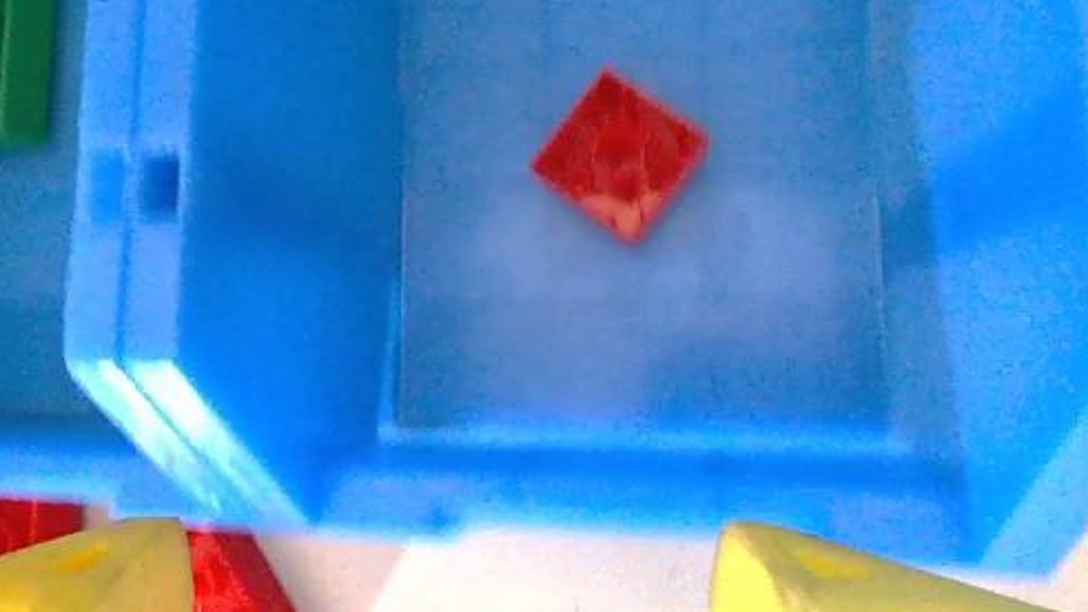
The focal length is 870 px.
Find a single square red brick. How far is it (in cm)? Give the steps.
Pixel: (619, 154)
Opposite edges: (568, 115), (676, 197)
Span in pixels = √((676 − 568)² + (197 − 115)²) = 136 px
True span ≈ 3.3 cm
Depth = focal length × true span ÷ span in pixels = 870 × 3.3 ÷ 136 = 21.1 cm
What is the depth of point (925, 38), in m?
0.18
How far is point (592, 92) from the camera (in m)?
0.21
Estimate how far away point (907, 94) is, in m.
0.19
